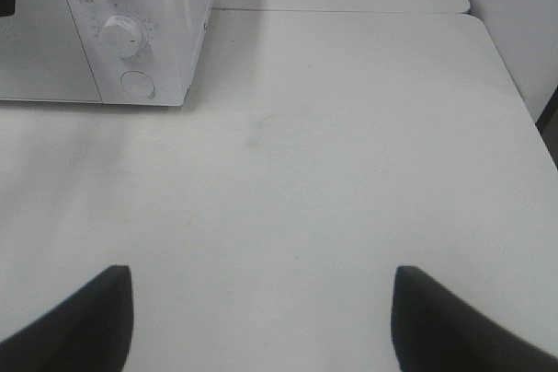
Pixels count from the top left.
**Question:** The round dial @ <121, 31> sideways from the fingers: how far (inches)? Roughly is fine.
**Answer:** Left by 5 inches

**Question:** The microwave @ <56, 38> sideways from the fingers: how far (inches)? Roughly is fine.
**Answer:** Left by 8 inches

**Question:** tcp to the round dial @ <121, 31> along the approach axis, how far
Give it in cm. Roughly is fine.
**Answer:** 36 centimeters

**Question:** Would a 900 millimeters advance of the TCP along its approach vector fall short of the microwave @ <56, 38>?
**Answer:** No

